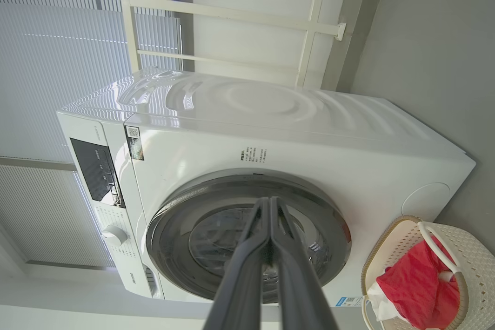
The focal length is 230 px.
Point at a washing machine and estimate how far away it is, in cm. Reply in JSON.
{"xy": [193, 143], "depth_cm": 41.1}
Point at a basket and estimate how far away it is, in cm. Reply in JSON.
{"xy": [484, 283], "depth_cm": 34.3}
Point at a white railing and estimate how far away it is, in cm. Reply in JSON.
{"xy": [309, 24], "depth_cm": 107.6}
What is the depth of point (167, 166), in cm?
43.5
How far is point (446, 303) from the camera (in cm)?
42.8
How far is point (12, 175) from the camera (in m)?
1.502
